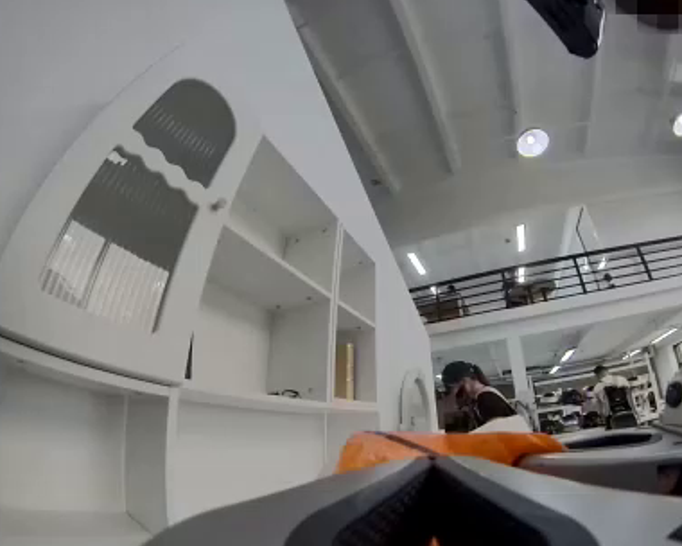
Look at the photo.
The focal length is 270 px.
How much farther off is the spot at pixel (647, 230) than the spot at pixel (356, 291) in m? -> 1.70 metres
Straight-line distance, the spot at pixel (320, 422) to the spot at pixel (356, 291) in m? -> 0.54 metres
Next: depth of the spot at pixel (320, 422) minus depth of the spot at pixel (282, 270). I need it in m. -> 0.24 metres
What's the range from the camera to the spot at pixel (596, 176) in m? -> 3.43 metres
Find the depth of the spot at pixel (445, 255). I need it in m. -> 5.00 metres
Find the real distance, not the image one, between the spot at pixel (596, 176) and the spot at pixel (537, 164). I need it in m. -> 1.14 metres
